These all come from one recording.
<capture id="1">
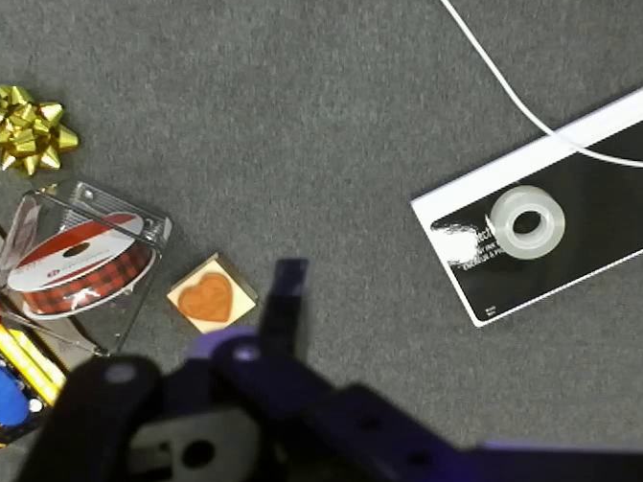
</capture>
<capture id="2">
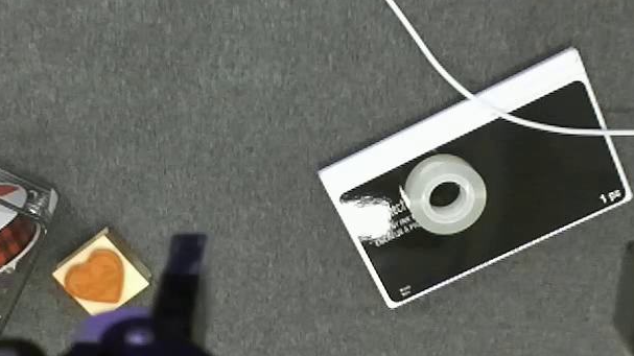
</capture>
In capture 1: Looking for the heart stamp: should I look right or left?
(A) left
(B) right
A
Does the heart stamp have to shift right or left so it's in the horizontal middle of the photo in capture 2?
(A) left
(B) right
B
